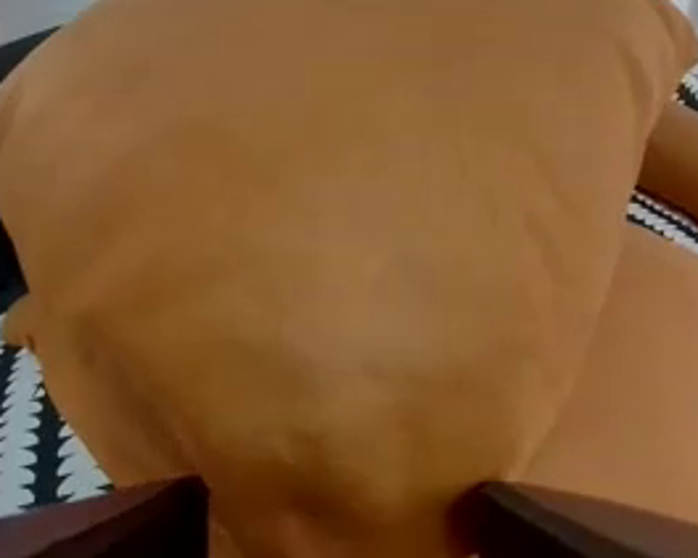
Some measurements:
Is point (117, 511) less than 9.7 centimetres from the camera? Yep.
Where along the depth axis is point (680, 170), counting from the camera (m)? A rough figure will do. About 0.48 metres.
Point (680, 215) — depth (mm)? About 484 millimetres.
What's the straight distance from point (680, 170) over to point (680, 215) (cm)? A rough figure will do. About 7 centimetres.
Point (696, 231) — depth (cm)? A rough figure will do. About 46 centimetres.
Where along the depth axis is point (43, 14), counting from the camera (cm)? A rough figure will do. About 38 centimetres.
